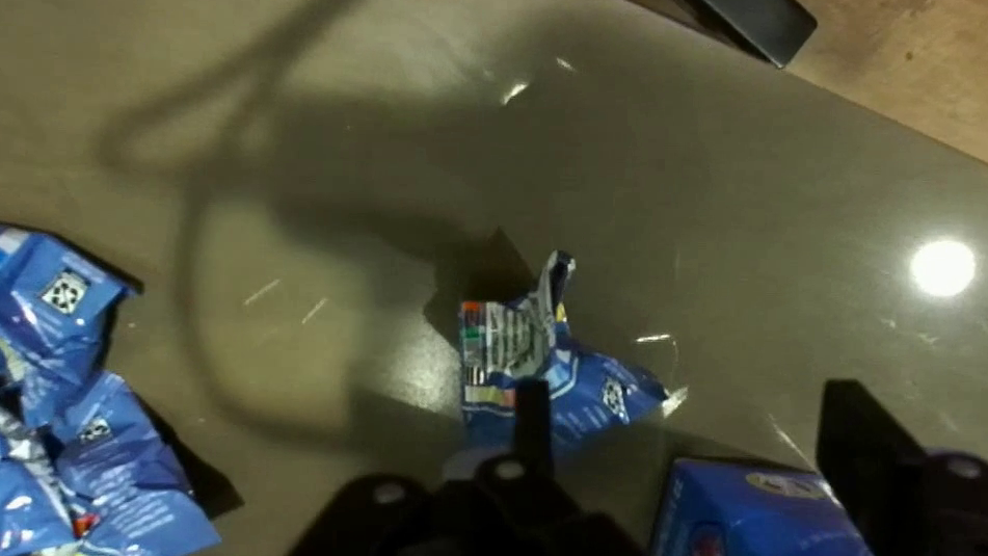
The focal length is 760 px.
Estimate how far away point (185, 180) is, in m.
0.240
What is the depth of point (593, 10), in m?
0.236
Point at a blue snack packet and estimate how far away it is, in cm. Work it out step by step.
Location: (518, 343)
Edges: (503, 303), (582, 442)
Span in the image = √((582 − 503)² + (442 − 303)²) = 160 px
Real span ≈ 5.2 cm
Distance from the camera = focal length × real span ÷ span in the image = 760 × 5.2 ÷ 160 = 24.7 cm
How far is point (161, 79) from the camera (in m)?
0.231
